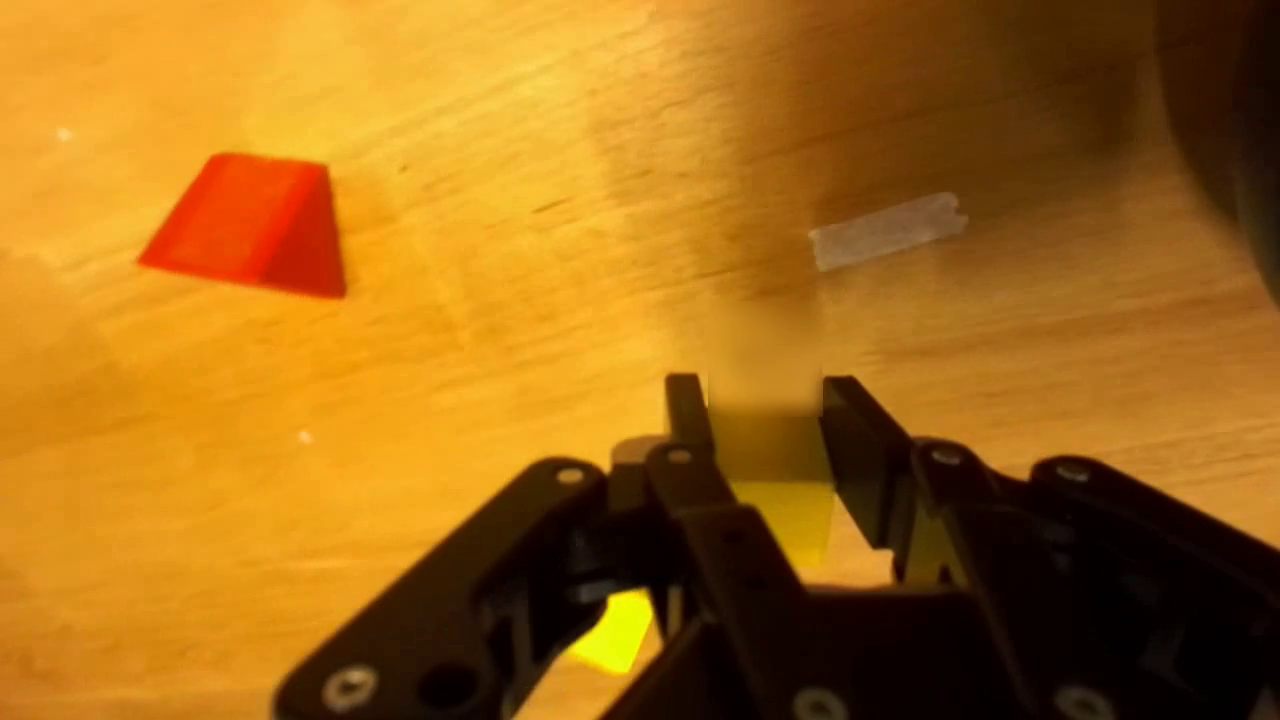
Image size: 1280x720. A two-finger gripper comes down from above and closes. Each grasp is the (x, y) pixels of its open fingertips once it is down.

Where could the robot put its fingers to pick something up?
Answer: [[151, 214], [382, 259]]

